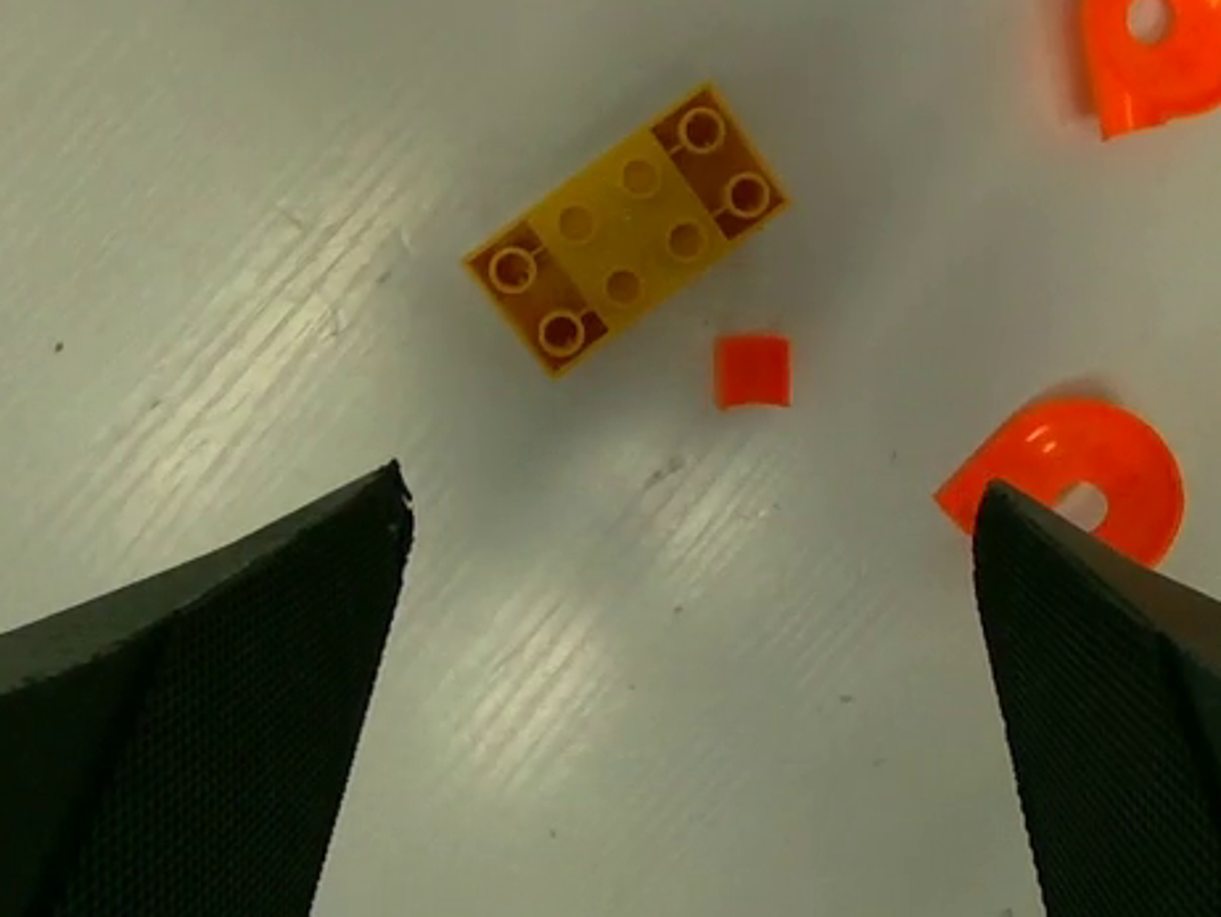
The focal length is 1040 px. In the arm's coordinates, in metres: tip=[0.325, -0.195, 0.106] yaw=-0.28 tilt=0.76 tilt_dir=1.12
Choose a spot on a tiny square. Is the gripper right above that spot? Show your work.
Tiny square: pixel (749, 373)
Going straight down, the gripper lands at: (637, 398)
Error right in the picture ~ 0.025 m
Error up in the picture ~ 0.006 m
Picture right, in the arm's axes = (cos(yaw), sin(yaw)) = (cos(-0.28), sin(-0.28)) = (0.961, -0.276)
Picture up, in the arm's axes = (-sin(yaw), cos(yaw)) = (0.276, 0.961)
Move = error right * picture right + error up * picture up = 0.025 * (0.961, -0.276) + 0.006 * (0.276, 0.961) = (0.026, -0.001) m
New position = tip + move = (0.325, -0.195) + (0.026, -0.001) = (0.351, -0.196) m
Length of the move = sqrt(0.026**2 + (-0.001)**2) = 0.026 m
Lined up (within 0.02 m)? 0.026 >= 0.02, so no
